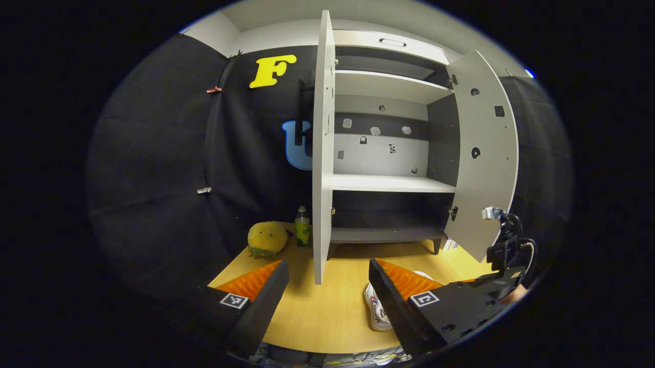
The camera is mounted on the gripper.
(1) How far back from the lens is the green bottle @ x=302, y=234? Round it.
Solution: Roughly 65 cm.
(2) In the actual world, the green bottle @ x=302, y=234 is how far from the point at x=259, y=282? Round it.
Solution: Roughly 57 cm.
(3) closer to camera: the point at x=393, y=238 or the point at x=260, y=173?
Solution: The point at x=393, y=238.
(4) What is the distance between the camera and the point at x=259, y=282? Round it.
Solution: Roughly 10 cm.
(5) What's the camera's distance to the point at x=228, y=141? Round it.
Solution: Roughly 80 cm.
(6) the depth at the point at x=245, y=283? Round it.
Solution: Roughly 9 cm.
